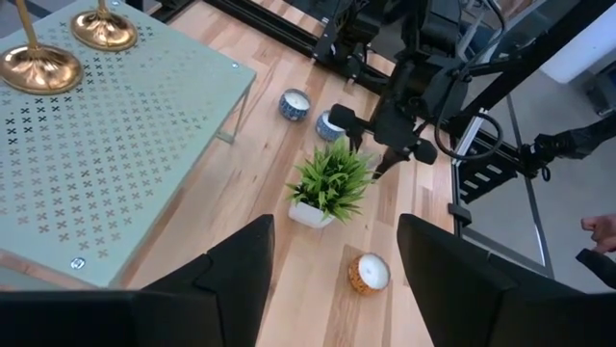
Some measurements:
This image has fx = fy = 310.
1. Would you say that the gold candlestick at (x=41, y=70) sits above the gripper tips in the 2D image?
Yes.
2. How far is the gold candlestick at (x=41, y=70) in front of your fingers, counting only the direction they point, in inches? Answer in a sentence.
Looking down the gripper's axis, the fingertips are behind the gold candlestick at (x=41, y=70) by 8.7 inches.
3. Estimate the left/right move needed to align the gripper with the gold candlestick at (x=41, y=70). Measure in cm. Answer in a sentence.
The lateral shift required before the jaws line up with the gold candlestick at (x=41, y=70) is 27.4 centimetres left.
